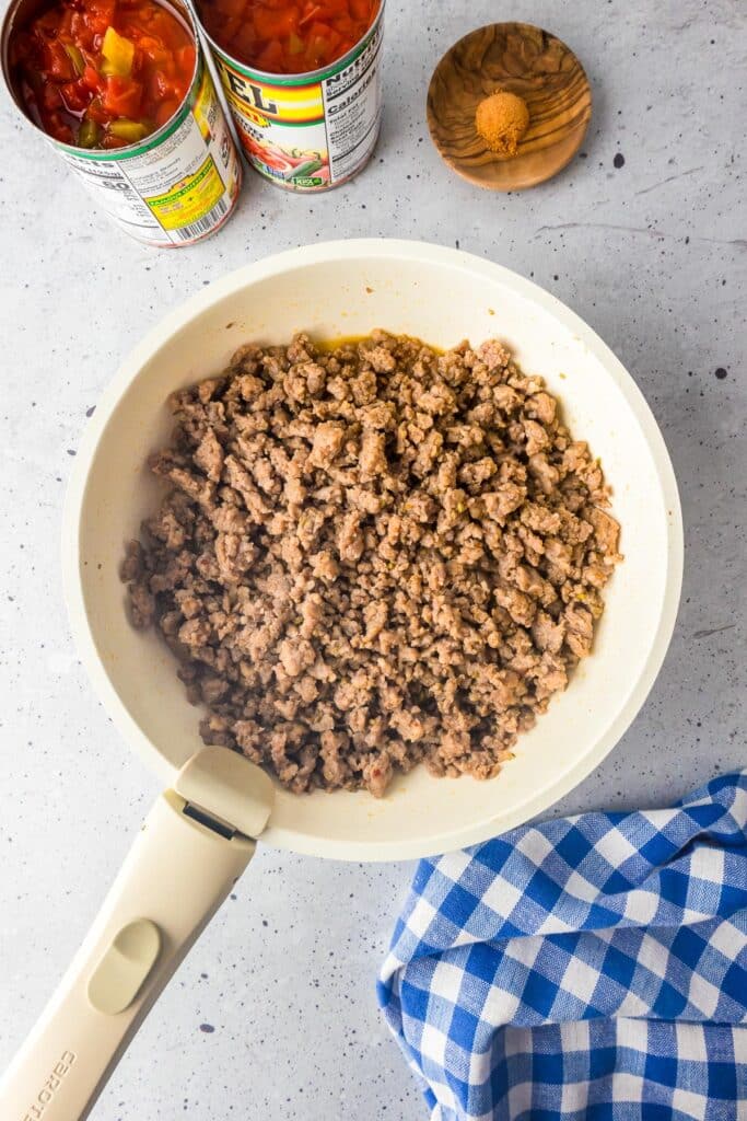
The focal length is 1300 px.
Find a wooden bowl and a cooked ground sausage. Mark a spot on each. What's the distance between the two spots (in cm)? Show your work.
Wooden bowl: pixel (523, 78), depth ≈ 57.9 cm
Cooked ground sausage: pixel (374, 556), depth ≈ 52.3 cm
Gap across the image ≈ 22.4 cm
Depth gap = 57.9 − 52.3 = 5.6 cm
Distance = √(gap across the image² + depth gap²) = √(22.4² + 5.6²) = 23.1 cm
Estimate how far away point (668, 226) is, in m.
0.593
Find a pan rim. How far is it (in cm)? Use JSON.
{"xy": [420, 257], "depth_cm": 51.7}
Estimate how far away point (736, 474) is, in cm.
60.3
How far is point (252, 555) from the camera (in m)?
0.524
